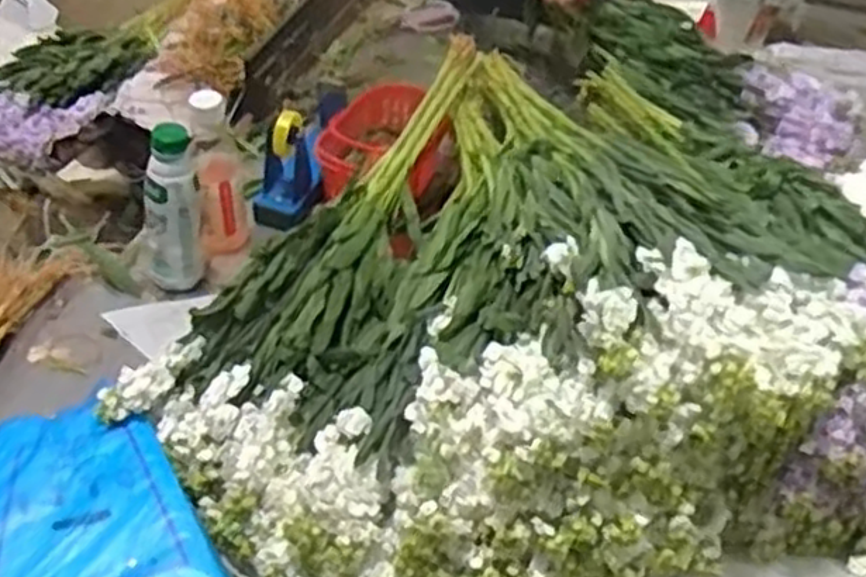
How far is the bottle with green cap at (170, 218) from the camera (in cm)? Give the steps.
Edges: (162, 121), (178, 292)
True size ≈ 19.7 cm
Size in pixels = √((178 - 162)² + (292 - 121)²) = 172 px
Focal length ≈ 920 px
Depth = focal length × true size / size in pixels = 920 × 19.7 / 172 = 105.4 cm
